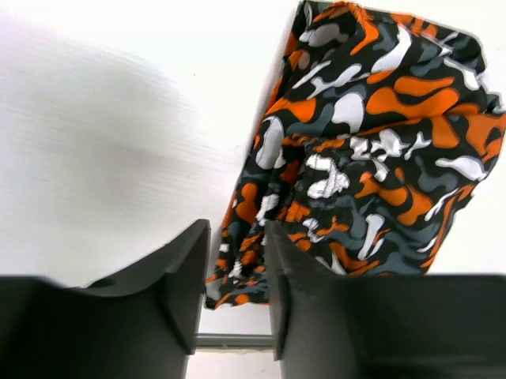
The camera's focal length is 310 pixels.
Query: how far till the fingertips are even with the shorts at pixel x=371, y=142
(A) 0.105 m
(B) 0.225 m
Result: A
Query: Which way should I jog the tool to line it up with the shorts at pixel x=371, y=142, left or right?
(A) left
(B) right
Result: B
